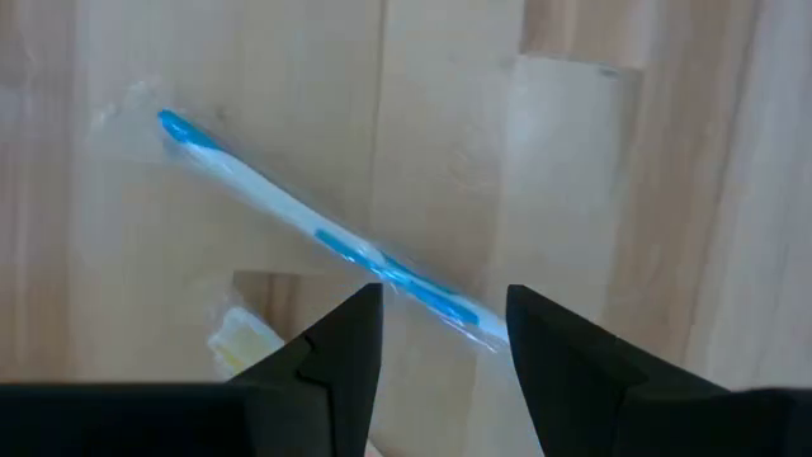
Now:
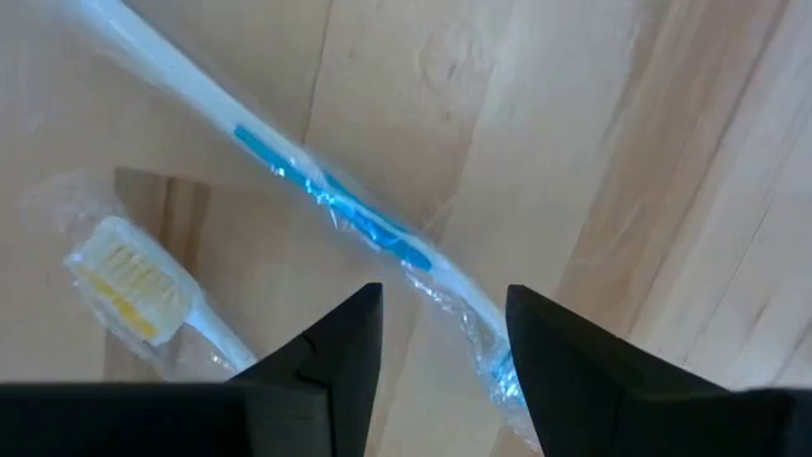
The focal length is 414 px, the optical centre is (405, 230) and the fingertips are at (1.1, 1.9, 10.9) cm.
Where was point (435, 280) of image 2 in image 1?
[484, 331]
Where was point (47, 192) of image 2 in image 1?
[192, 293]
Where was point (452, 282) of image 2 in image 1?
[498, 331]
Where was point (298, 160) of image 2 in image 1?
[363, 248]
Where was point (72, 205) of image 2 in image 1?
[210, 302]
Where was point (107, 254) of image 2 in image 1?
[233, 333]
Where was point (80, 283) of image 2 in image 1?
[218, 357]
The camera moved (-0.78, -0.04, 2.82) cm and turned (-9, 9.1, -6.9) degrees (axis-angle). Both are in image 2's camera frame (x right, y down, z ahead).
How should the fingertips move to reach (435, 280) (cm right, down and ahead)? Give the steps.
Same point in image 1: (484, 331)
Lens distortion: small
Corrected for the turn = (484, 331) rotated by (9, -9.1, 6.9) degrees = (408, 268)
Disparity in x = 408 − 435 = -27 px
Pixels from centre = 408 − 405 = 3 px
Depth = (focal length × move right − pixels from centre × move ahead) / disparity = (414 × (-0.78) − 3 × 2.82) / (-27) = (-322.92 − 8.46) / (-27) = -331.38 / (-27) = 12.3 cm
Right of the camera = (x − centre x) × depth / focal length = (435 − 405) × 12.3 / 414 = 0.9 cm
Down from the camera = (y − centre y) × depth / focal length = (280 − 230) × 12.3 / 414 = 1.5 cm
Offset = (right, down, depth) − fingertips = (0.9, 1.5, 12.3) − (1.1, 1.9, 10.9) = (-0.2, -0.4, 1.4) cm
Is that point where the fingertips would close? maybe
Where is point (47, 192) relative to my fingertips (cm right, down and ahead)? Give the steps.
Same point in image 1: (192, 293)
Lens distortion: small
Corrected for the turn = (192, 293) rotated by (9, -9.1, 6.9) degrees = (100, 198)
Disparity in x = 100 − 47 = 53 px
Pixels from centre = 100 − 405 = -305 px
Depth = (focal length × move right − pixels from centre × move ahead) / disparity = (414 × (-0.78) − (-305) × 2.82) / 53 = (-322.92 − (-860.1)) / 53 = 537.18 / 53 = 10.1 cm
Right of the camera ≈ -8.9 cm
Down from the camera ≈ -0.9 cm
Offset = (right, down, depth) − fingertips = (-8.9, -0.9, 10.1) − (1.1, 1.9, 10.9) = (-10.0, -2.8, -0.8) cm
Is that point where the fingertips would close? no
